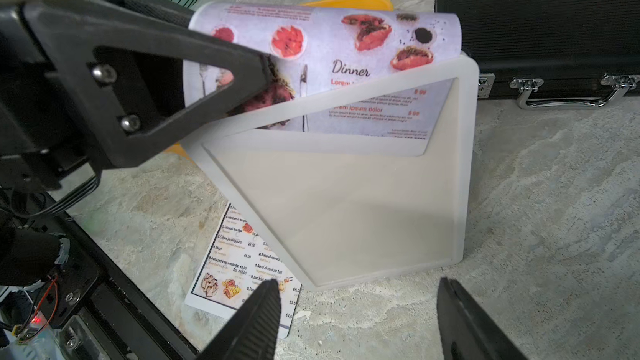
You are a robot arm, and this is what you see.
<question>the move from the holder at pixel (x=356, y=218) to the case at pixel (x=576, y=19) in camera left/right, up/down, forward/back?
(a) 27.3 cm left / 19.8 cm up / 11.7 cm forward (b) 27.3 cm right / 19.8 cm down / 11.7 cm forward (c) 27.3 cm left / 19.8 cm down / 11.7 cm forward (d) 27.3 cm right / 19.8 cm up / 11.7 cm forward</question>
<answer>(d) 27.3 cm right / 19.8 cm up / 11.7 cm forward</answer>
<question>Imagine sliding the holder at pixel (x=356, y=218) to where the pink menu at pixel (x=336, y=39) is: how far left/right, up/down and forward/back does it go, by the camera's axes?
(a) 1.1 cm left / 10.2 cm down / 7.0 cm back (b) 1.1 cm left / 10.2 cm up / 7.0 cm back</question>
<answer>(b) 1.1 cm left / 10.2 cm up / 7.0 cm back</answer>
